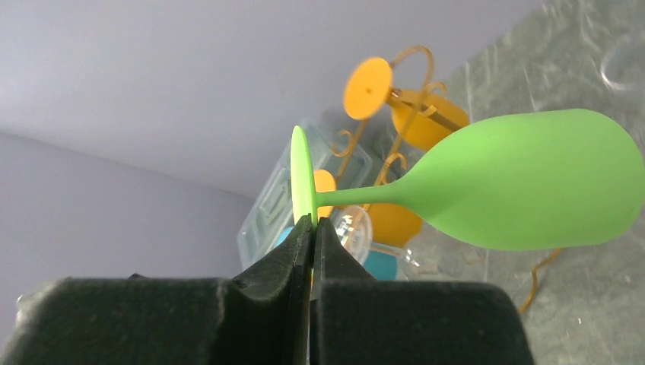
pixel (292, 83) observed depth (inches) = 29.8
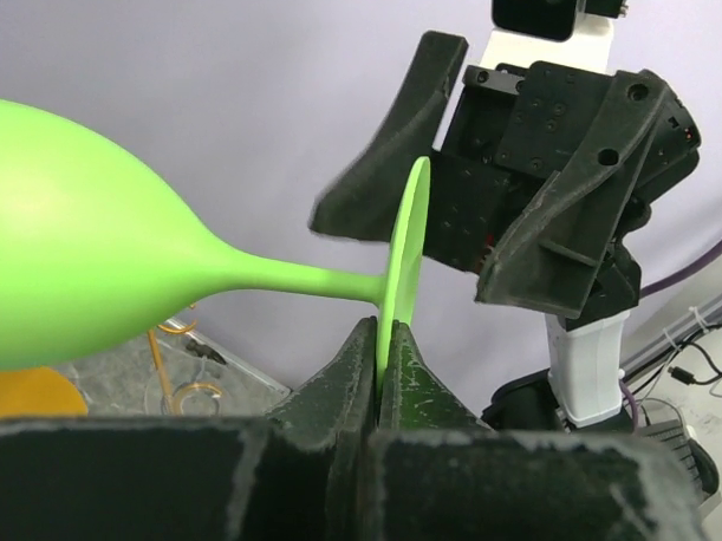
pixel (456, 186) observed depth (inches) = 9.4
